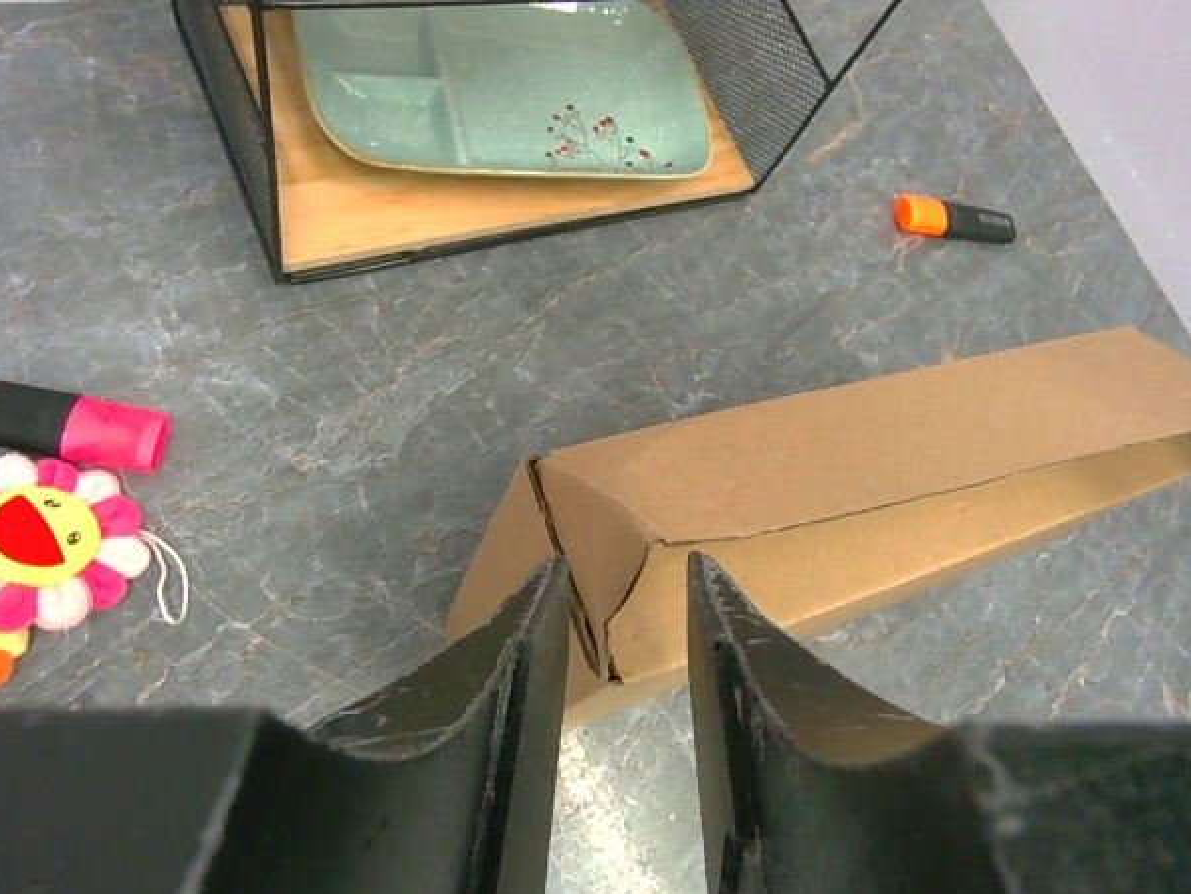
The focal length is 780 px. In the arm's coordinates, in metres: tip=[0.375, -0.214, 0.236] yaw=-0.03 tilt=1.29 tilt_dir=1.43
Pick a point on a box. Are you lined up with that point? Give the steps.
Box: at (843, 500)
Where the gripper would land if lowered vertically: (597, 598)
Error right in the image: about 0.053 m
Error up in the image: about 0.023 m
Image right, in the arm's axes = (cos(yaw), sin(yaw)) = (cos(-0.03), sin(-0.03)) = (1.000, -0.030)
Image up, in the arm's axes = (-sin(yaw), cos(yaw)) = (0.030, 1.000)
Move = error right * image right + error up * image up = 0.053 * (1.000, -0.030) + 0.023 * (0.030, 1.000) = (0.054, 0.021) m
New position = tip + move = (0.375, -0.214) + (0.054, 0.021) = (0.429, -0.193) m
Length of the move = sqrt(0.054^2 + 0.021^2) = 0.058 m
Lined up (within 0.02 m)? 0.058 >= 0.02, so no
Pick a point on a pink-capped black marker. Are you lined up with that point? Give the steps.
Pink-capped black marker: at (36, 421)
Where the gripper would land if lowered vertically: (597, 598)
Error right in the image: about -0.178 m
Error up in the image: about 0.099 m
Image right, in the arm's axes = (cos(yaw), sin(yaw)) = (cos(-0.03), sin(-0.03)) = (1.000, -0.030)
Image up, in the arm's axes = (-sin(yaw), cos(yaw)) = (0.030, 1.000)
Move = error right * image right + error up * image up = -0.178 * (1.000, -0.030) + 0.099 * (0.030, 1.000) = (-0.175, 0.104) m
New position = tip + move = (0.375, -0.214) + (-0.175, 0.104) = (0.200, -0.110) m
Length of the move = sqrt((-0.175)^2 + 0.104^2) = 0.204 m
Lined up (within 0.02 m)? 0.204 >= 0.02, so no
